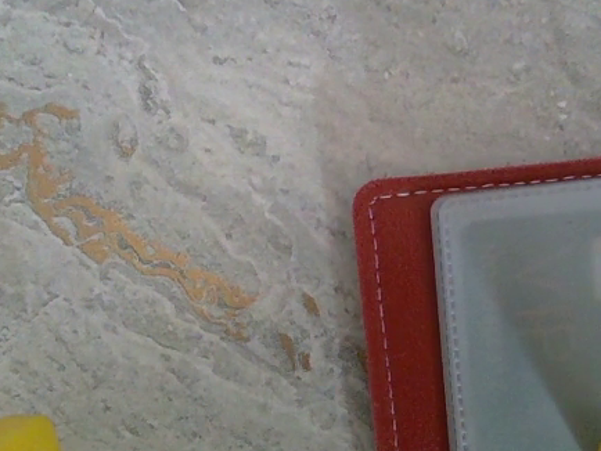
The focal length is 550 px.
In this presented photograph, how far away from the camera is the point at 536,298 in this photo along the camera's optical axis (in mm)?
97

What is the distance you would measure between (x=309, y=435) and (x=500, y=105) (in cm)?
7.2

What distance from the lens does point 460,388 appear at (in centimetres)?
9.7

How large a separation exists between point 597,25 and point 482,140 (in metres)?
0.030

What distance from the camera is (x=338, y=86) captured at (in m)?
0.102

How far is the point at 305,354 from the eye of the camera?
4.06 inches

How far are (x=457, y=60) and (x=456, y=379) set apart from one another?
59mm

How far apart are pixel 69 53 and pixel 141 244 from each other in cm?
3.9

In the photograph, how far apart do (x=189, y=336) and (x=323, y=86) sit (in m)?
0.054

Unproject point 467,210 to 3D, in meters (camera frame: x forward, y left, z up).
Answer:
(0.096, -0.030, 0.003)

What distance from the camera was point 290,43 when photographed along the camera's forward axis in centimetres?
10.3

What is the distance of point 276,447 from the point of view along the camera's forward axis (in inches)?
4.08

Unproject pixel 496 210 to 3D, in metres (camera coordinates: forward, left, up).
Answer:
(0.096, -0.035, 0.003)

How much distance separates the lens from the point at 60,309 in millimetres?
107

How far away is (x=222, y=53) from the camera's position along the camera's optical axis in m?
0.104

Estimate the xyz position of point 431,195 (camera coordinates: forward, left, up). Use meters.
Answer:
(0.099, -0.024, 0.005)

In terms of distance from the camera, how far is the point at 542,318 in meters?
0.097

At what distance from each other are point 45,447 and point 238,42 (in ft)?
0.260
